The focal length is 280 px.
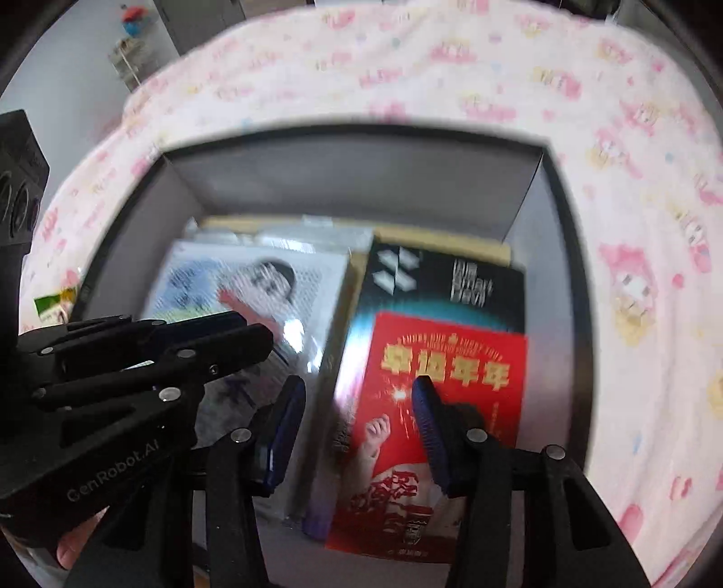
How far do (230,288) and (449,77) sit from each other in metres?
0.445

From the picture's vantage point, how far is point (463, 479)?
0.061 m

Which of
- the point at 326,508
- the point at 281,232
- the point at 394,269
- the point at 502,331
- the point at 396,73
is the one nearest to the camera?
the point at 326,508

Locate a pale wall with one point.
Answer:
[81, 89]

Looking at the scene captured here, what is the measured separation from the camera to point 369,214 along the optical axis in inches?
8.11

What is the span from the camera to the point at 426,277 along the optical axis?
157 millimetres

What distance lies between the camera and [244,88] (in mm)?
394

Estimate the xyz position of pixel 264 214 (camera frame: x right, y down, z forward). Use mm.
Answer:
(-84, -86, 231)

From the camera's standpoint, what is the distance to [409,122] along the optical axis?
12.8cm

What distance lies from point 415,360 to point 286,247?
0.366 ft

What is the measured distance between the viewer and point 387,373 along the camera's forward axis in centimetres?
13.9

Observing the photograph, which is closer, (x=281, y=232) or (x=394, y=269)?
(x=394, y=269)

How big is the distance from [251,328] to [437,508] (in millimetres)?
127

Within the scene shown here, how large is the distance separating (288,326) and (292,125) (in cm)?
12.4

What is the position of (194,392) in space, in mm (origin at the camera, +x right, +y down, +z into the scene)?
(-50, 25, 72)

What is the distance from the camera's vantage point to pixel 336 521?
0.113m

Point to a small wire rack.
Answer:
(129, 59)

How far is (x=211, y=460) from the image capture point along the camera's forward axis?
0.060 m

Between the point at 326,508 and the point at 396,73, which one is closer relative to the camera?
the point at 326,508
